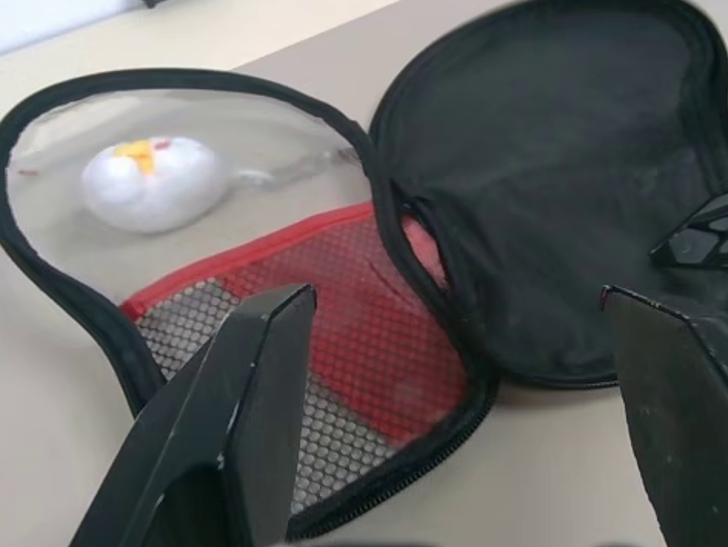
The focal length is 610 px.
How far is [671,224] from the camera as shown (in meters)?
0.240

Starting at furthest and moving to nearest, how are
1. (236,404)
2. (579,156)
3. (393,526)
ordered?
(579,156) → (393,526) → (236,404)

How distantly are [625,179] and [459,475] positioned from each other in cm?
14.7

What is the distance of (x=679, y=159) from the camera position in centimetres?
25.9

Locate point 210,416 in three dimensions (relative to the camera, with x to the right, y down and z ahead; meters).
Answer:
(-0.016, 0.015, 0.066)

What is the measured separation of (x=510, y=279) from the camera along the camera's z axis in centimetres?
23.3

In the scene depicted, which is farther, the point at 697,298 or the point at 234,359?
the point at 697,298

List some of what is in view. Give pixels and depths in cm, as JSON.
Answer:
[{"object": "white ball", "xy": [151, 182], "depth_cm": 28.9}]

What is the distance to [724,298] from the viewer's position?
21.6cm

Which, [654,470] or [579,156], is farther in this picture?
[579,156]

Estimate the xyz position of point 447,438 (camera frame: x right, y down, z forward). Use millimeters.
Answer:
(26, 52, 193)

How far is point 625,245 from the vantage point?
0.235 metres

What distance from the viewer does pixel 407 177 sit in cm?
27.7

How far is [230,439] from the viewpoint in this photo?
6.4 cm

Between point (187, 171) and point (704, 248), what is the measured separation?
227 mm

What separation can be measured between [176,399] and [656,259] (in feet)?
0.674

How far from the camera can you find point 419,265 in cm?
23.6

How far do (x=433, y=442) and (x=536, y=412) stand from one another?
0.128 ft
